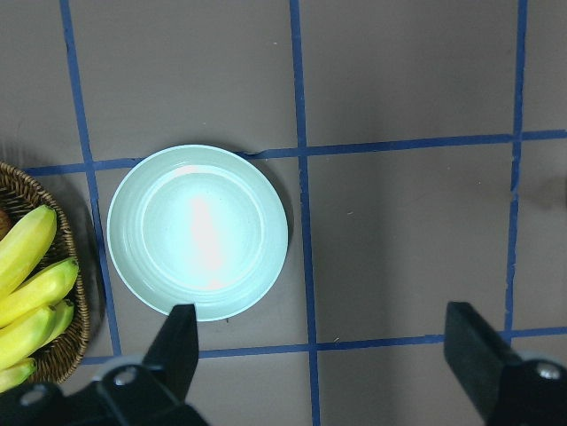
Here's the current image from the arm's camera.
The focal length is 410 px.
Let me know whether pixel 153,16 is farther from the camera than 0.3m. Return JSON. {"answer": true}
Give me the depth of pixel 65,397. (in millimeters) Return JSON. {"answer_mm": 99}
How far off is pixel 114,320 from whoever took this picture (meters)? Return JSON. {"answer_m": 0.495}
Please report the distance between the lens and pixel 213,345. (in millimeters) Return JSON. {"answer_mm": 503}
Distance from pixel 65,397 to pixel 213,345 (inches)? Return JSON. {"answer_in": 16.6}
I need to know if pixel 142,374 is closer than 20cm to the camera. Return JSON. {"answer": true}
